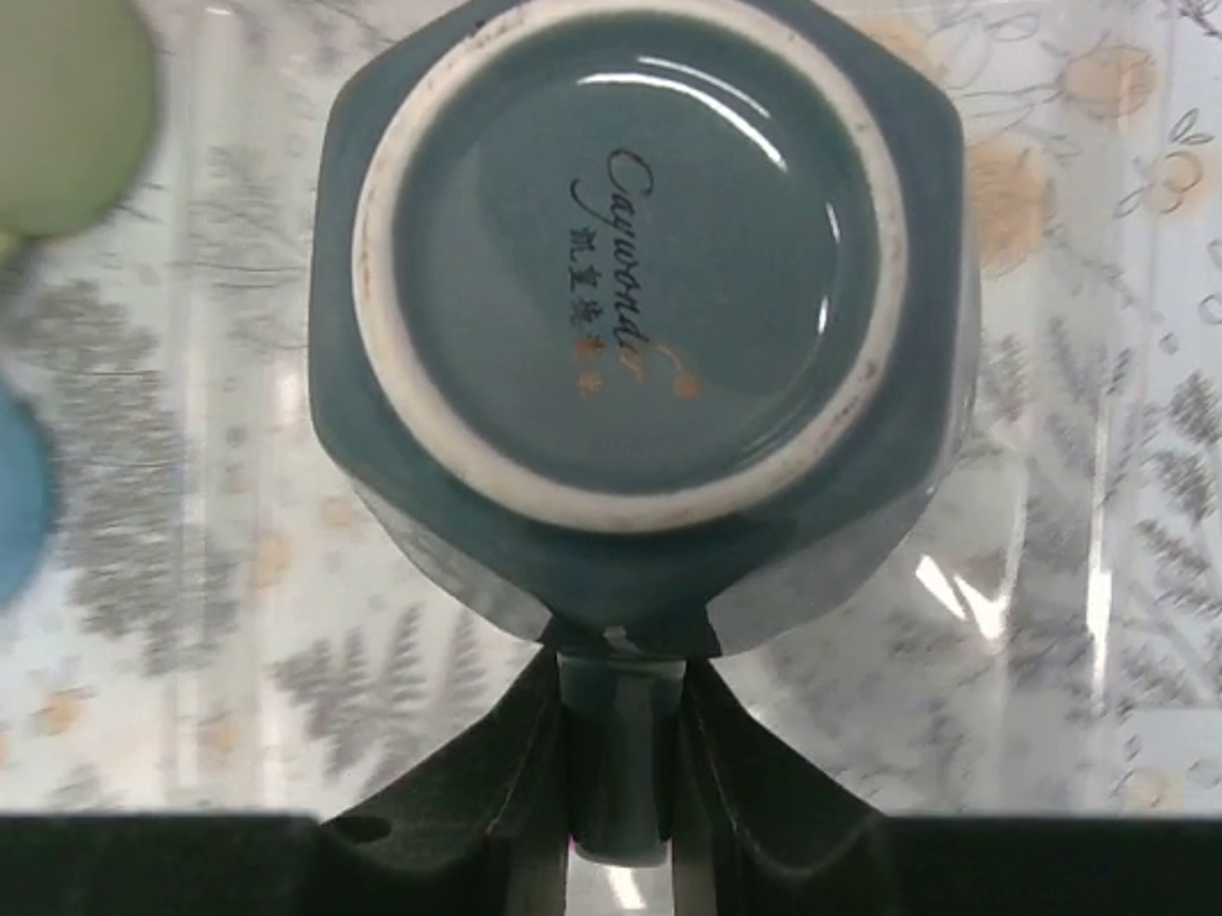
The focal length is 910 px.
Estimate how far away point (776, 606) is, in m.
0.094
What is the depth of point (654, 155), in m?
0.086
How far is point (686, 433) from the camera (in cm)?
8.2
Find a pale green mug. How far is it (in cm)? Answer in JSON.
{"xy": [24, 77], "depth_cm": 23.1}
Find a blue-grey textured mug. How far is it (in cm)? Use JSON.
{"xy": [643, 318], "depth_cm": 8.4}
